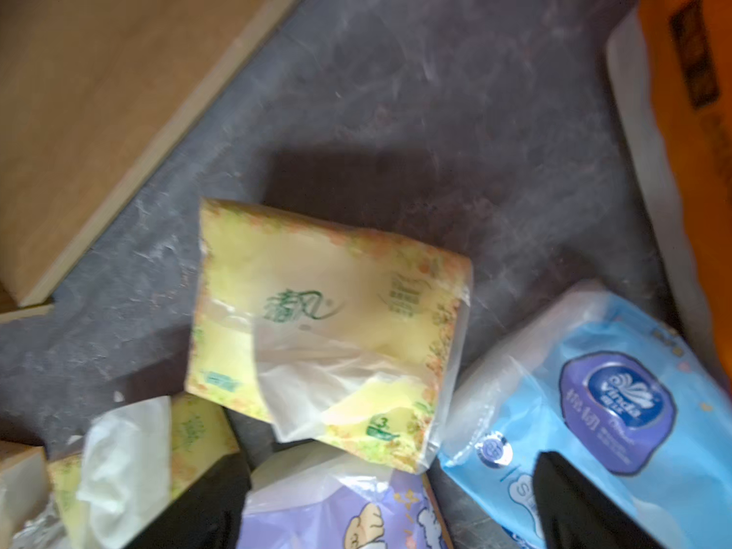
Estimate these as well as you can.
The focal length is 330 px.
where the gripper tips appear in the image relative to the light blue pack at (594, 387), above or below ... below
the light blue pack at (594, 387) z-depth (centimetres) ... 13.5
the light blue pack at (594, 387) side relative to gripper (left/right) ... right
